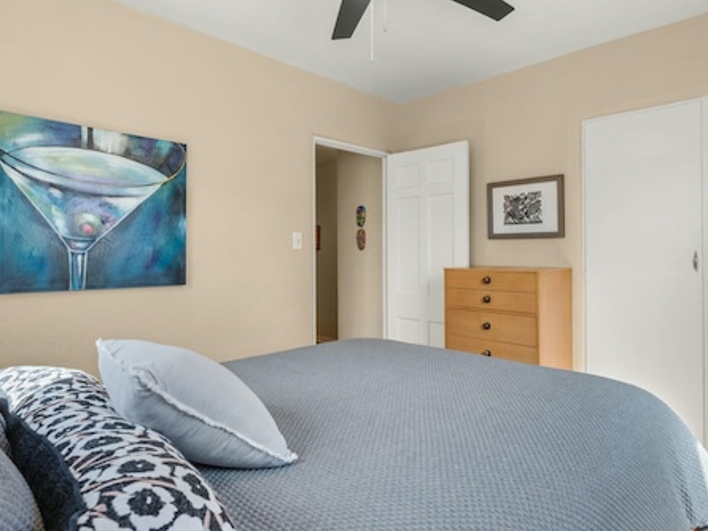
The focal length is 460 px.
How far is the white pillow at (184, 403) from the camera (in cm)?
88.3
